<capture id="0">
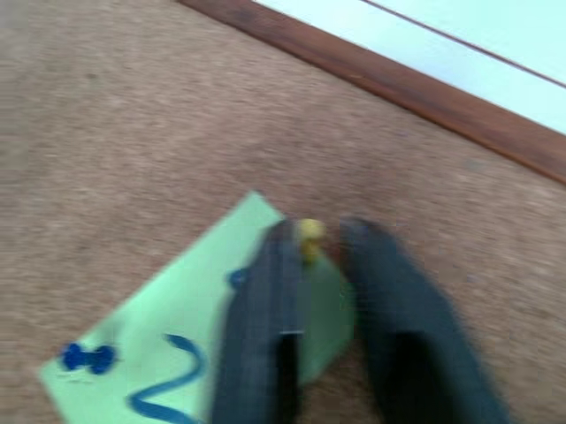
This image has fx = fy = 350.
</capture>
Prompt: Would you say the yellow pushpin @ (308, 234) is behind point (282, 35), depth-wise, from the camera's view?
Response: No.

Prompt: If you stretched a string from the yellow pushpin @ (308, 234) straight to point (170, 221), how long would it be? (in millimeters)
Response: 48

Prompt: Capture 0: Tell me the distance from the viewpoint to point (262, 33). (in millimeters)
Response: 152

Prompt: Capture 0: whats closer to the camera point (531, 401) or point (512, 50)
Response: point (531, 401)

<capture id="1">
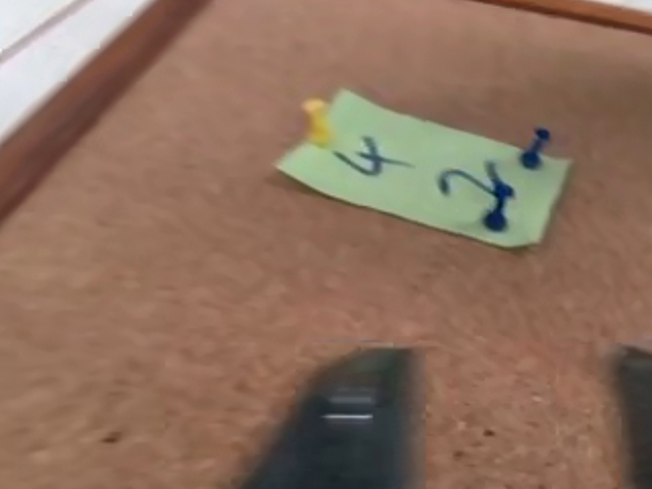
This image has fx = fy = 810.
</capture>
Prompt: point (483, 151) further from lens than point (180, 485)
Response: Yes.

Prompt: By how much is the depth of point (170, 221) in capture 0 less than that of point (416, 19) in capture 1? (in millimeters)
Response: 212

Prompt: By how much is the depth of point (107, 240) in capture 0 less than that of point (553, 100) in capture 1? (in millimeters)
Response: 169

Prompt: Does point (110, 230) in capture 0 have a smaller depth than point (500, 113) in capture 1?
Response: Yes.

